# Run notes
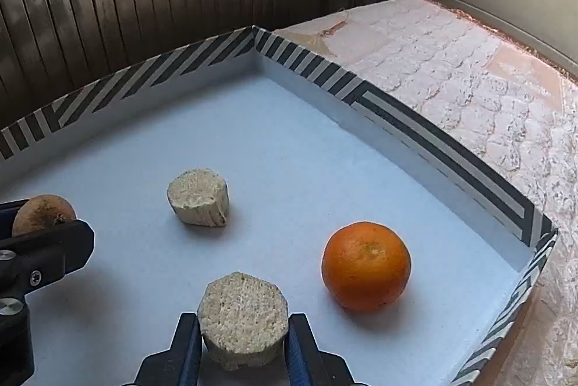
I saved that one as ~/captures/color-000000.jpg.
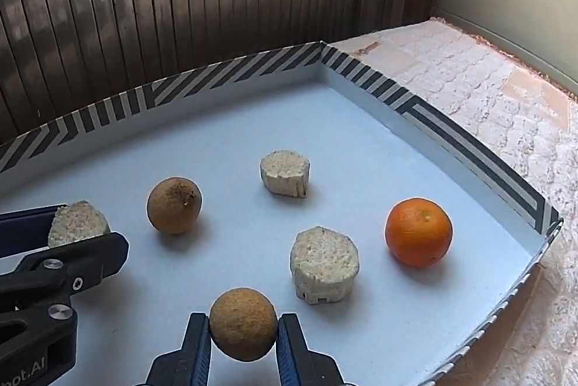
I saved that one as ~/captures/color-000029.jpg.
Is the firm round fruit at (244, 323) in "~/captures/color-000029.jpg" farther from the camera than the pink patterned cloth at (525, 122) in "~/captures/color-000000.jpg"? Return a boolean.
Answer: False
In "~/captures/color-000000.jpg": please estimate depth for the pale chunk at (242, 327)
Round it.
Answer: 11 cm
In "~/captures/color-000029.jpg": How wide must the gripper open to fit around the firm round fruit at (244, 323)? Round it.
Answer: 2 cm
